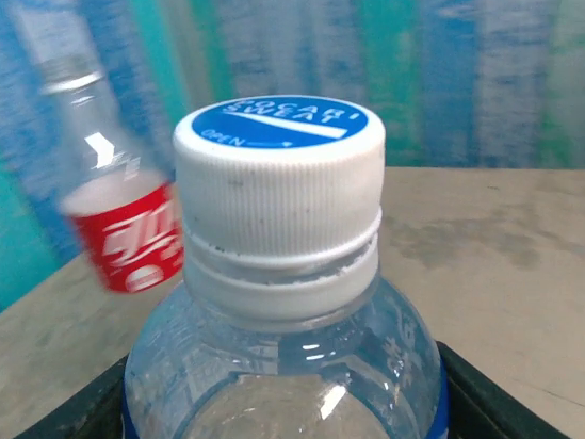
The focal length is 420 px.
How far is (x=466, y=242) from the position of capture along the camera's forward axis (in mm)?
445

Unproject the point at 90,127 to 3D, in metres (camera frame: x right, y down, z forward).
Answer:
(-0.124, -0.056, 0.251)

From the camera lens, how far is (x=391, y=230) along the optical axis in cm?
48.9

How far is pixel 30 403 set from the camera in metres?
0.351

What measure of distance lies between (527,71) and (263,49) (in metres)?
0.397

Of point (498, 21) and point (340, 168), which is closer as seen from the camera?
point (340, 168)

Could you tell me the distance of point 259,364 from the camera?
0.064 meters

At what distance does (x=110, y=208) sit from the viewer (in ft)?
0.842

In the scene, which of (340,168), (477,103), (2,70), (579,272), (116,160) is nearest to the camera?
(340,168)

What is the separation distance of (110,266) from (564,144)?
605mm

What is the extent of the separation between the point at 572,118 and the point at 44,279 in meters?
0.738

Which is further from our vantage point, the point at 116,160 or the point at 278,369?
the point at 116,160

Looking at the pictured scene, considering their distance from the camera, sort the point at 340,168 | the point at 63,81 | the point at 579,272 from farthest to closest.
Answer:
the point at 579,272 > the point at 63,81 > the point at 340,168

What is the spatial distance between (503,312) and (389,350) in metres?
0.330

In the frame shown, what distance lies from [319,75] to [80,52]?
35.4 cm

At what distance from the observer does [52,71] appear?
0.235 m

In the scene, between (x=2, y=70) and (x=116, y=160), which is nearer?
(x=116, y=160)

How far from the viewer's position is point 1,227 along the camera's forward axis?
19.25 inches

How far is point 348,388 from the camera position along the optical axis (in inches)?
2.55

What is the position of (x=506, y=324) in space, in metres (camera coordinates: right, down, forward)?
(0.176, 0.086, 0.341)

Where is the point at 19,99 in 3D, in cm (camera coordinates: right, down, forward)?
(-33.5, -14.7, 50.2)

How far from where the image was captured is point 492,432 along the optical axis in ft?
0.200

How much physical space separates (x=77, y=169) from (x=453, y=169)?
0.500 meters
